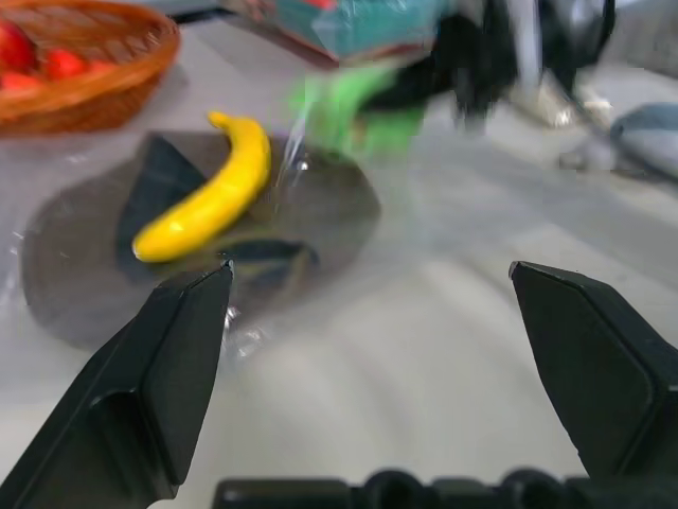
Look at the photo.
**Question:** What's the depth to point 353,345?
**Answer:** 25.2 centimetres

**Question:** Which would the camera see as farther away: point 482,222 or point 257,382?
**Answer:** point 482,222

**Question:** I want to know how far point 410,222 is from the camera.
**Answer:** 33.1 centimetres

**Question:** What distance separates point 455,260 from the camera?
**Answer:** 30.7 centimetres

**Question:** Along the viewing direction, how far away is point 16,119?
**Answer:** 30.5 centimetres

